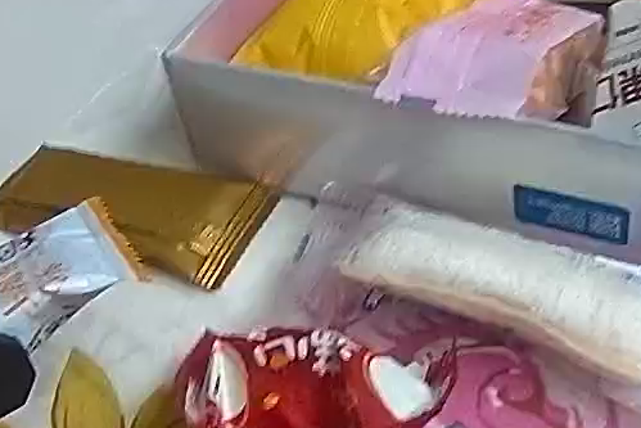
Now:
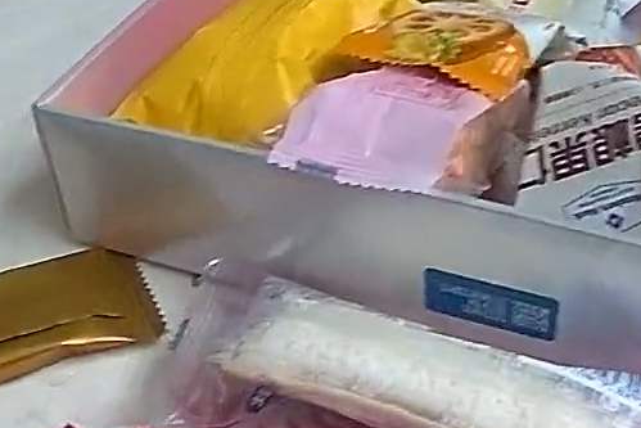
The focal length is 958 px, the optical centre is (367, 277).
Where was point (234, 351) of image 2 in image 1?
[351, 258]
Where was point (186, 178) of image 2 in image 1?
[303, 112]
